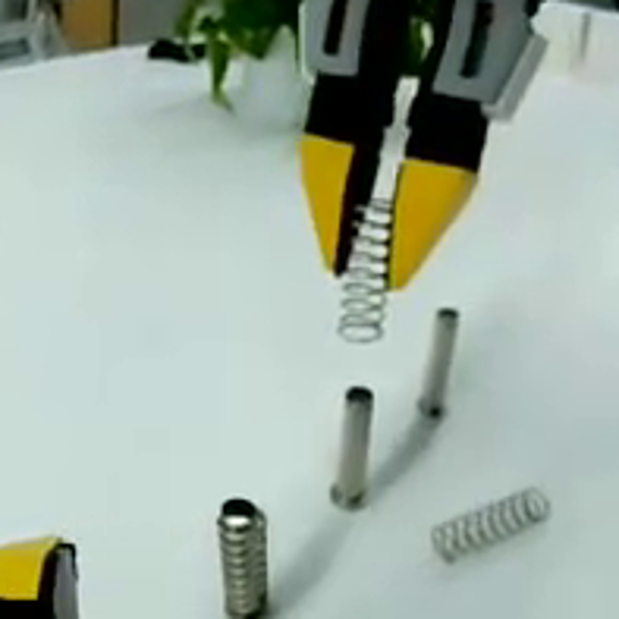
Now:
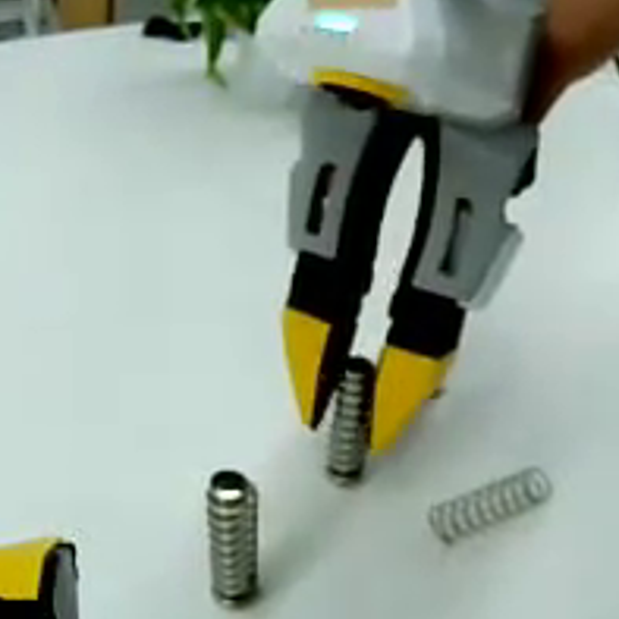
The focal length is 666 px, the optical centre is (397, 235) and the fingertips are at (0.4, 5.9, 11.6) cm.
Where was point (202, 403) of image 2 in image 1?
[212, 430]
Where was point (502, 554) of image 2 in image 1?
[503, 571]
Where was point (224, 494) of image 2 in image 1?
[234, 521]
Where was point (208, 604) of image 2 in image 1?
out of view
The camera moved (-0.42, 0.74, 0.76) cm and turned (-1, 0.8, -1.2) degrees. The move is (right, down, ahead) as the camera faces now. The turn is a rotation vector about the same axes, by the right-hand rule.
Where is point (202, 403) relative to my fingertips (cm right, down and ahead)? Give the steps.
Match in image 1: (212, 430)
Lens distortion: too large to triangulate
Depth ≈ 29.6 cm
Right of the camera ≈ -9.2 cm
Down from the camera ≈ 7.9 cm
Offset = (right, down, depth) - fingertips = (-9.2, 7.9, 29.6) - (0.4, 5.9, 11.6) = (-9.6, 2.0, 18.0) cm
Would closing now pinch that exact spot? no
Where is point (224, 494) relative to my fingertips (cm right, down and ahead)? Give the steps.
Match in image 1: (234, 521)
Lens distortion: too large to triangulate
Depth ≈ 17.9 cm
Right of the camera ≈ -5.0 cm
Down from the camera ≈ 7.6 cm
Offset = (right, down, depth) - fingertips = (-5.0, 7.6, 17.9) - (0.4, 5.9, 11.6) = (-5.4, 1.7, 6.3) cm
Would closing now pinch that exact spot? no
